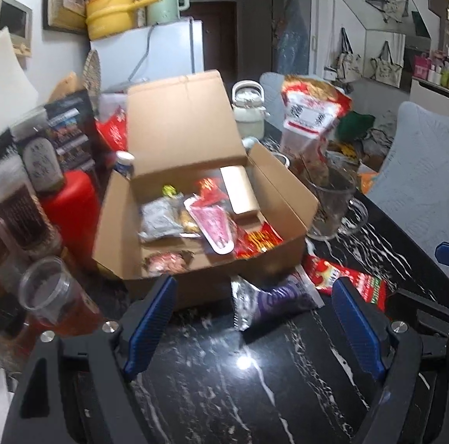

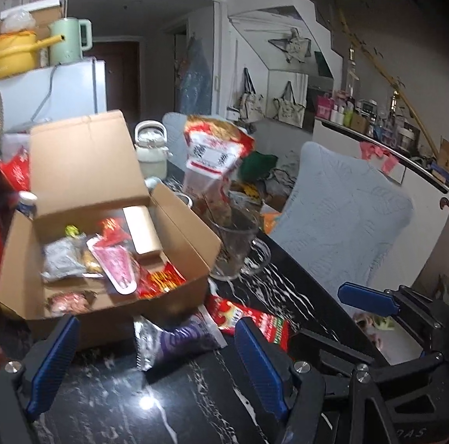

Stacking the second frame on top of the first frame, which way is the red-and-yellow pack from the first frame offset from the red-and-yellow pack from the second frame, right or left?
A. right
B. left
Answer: A
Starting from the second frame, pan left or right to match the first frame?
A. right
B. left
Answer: B
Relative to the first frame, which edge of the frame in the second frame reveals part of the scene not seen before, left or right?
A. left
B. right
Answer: B
